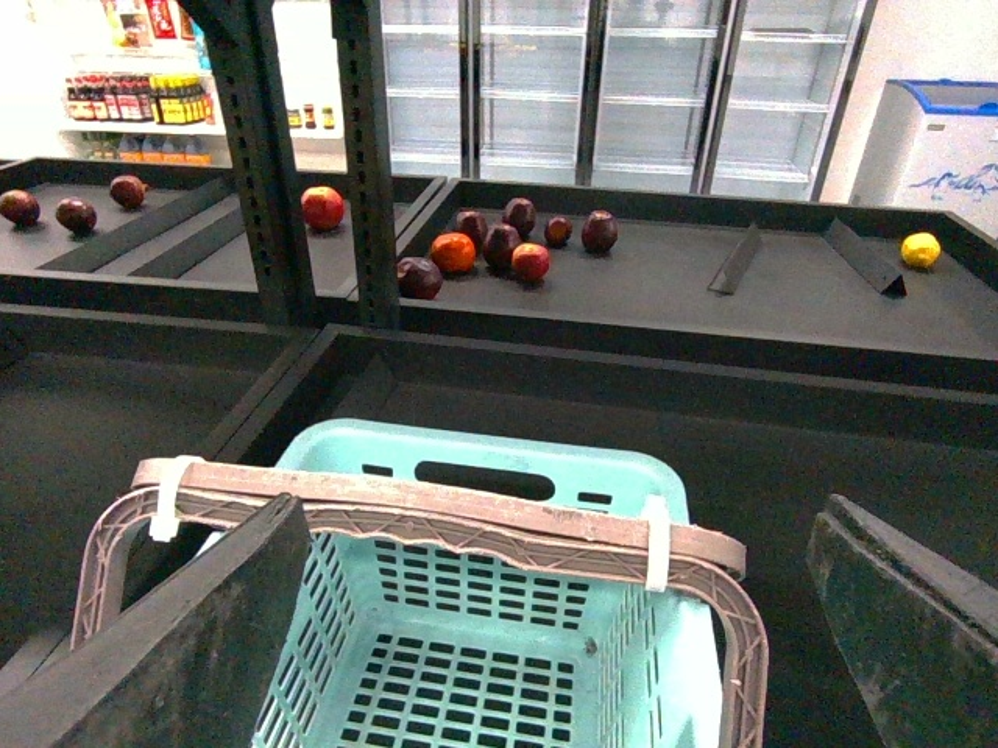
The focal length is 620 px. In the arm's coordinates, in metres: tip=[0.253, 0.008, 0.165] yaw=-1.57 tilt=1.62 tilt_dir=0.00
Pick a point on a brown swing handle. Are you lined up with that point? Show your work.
Brown swing handle: at (438, 522)
Going straight down, the gripper lands: below the picture
Gap right in the picture ≈ -0.029 m
Gap up in the picture ≈ 0.119 m
Picture right, in the arm's axes = (cos(yaw), sin(yaw)) = (cos(-1.57), sin(-1.57)) = (0.001, -1.000)
Picture up, in the arm's axes = (-sin(yaw), cos(yaw)) = (1.000, 0.001)
Move = gap right × picture right + gap up × picture up = -0.029 × (0.001, -1.000) + 0.119 × (1.000, 0.001) = (0.119, 0.029) m
Target = tip + move = (0.253, 0.008) + (0.119, 0.029) = (0.372, 0.037) m
Distance to move = √(0.119² + 0.029²) = 0.122 m
Lined up (within 0.02 m)? 0.122 ≥ 0.02, so no
